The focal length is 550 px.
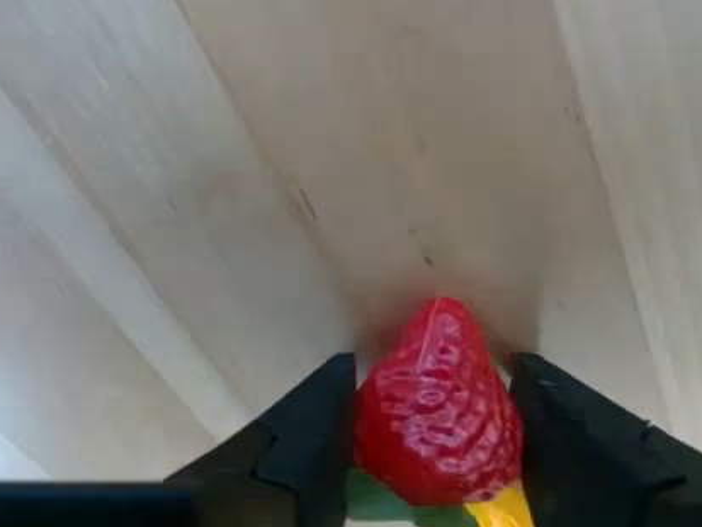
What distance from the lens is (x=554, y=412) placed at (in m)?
0.08

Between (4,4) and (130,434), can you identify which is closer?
(4,4)

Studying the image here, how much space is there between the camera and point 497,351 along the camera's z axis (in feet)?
0.36

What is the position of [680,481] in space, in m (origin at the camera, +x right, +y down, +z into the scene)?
(0.035, 0.023, 0.056)

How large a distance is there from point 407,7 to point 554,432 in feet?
0.21

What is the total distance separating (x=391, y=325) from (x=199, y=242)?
4.0cm

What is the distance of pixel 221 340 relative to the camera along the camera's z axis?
0.12 meters

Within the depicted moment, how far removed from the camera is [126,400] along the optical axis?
0.13m

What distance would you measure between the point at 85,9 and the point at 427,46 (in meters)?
0.05

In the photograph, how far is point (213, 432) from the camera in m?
0.13

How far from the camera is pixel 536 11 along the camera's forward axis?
78mm

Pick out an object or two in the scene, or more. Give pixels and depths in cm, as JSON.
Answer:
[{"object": "strawberry", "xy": [434, 403], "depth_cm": 8.8}]

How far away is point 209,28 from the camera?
3.34 inches

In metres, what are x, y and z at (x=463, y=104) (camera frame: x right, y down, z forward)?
(0.018, -0.025, 0.086)

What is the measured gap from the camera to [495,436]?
87 mm

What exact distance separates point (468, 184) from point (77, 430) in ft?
0.35

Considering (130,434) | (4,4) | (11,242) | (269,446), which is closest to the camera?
(269,446)

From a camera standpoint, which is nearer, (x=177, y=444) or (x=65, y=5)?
(x=65, y=5)
